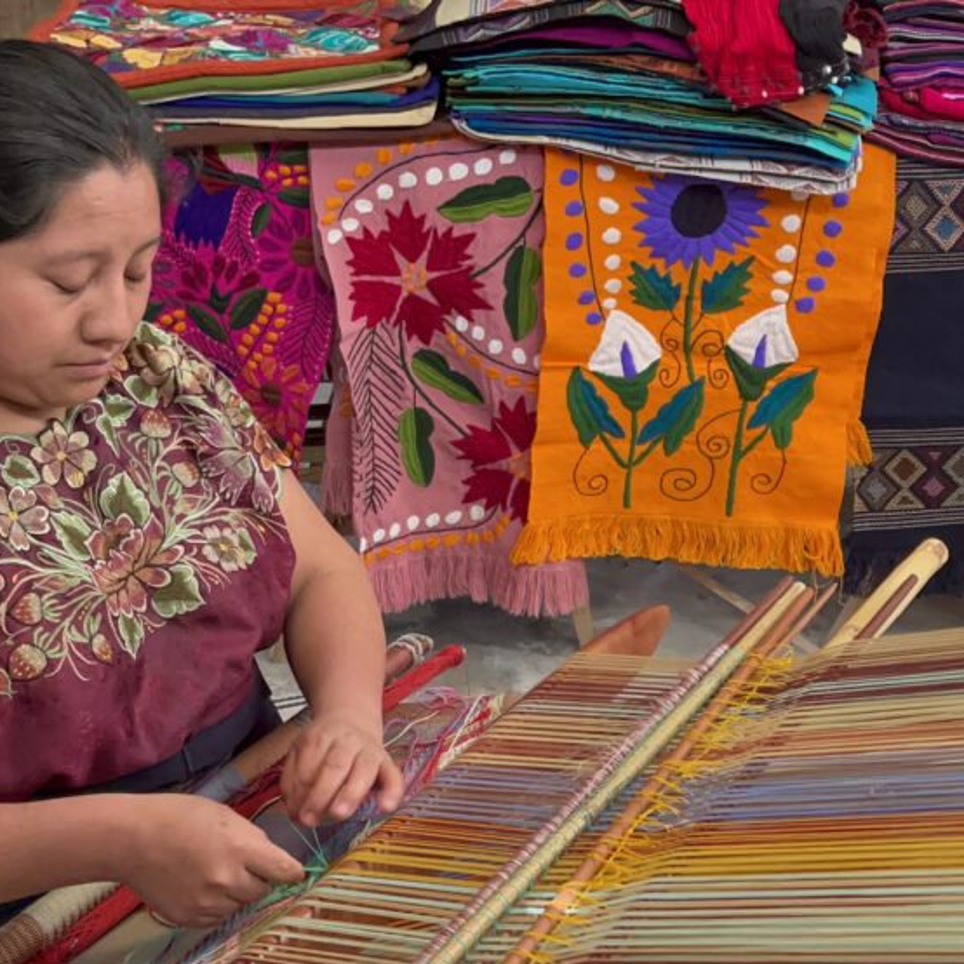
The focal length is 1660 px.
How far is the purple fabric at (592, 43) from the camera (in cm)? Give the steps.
Edges: (461, 54), (693, 61)
Physical size ≈ 32.8 cm
Apparent size = √((693 − 461)² + (61 − 54)²) = 232 px
Distance from the camera = focal length × physical size ÷ apparent size = 1660 × 32.8 ÷ 232 = 234.7 cm
